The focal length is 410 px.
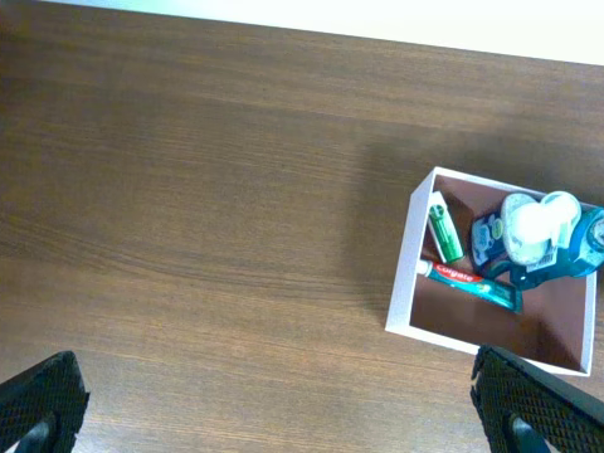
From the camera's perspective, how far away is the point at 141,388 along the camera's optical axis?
0.488 m

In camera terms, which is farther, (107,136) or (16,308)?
(107,136)

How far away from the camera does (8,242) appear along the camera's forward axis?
0.536 m

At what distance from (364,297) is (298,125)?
264 mm

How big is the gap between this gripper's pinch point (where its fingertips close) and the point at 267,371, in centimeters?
42.9

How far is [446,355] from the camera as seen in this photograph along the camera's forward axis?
0.509 m

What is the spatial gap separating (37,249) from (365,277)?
0.441 meters

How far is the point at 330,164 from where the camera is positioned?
22.89 inches

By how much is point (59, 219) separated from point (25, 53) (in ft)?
0.965

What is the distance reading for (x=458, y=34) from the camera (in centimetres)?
62.1

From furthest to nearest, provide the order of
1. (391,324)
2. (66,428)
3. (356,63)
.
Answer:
1. (356,63)
2. (391,324)
3. (66,428)

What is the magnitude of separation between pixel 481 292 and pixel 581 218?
150mm

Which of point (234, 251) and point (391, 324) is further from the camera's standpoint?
point (234, 251)

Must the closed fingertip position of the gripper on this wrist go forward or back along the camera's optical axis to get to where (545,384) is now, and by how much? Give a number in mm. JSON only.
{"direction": "back", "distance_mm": 20}

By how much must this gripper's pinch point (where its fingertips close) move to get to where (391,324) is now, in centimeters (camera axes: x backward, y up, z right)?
(-39.5, -8.2, 11.1)

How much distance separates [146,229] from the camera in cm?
54.6

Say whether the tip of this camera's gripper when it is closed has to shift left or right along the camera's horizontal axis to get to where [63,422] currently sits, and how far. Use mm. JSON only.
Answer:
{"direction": "left", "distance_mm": 47}

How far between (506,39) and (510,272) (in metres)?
0.351

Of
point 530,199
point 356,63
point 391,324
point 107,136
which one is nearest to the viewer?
point 530,199

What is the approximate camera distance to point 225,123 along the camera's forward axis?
0.596 m

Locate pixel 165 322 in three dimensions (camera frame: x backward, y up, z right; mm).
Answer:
(-511, -122, -174)

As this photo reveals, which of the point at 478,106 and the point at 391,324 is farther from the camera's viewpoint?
the point at 478,106

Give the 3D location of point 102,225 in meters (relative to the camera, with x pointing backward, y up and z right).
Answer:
(-0.547, 0.001, -0.273)

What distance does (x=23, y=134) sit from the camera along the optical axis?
58.3cm

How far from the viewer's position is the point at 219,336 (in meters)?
0.509

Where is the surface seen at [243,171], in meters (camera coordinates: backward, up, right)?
(-0.575, 0.077, -0.083)

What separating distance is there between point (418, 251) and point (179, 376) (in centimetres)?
32.2
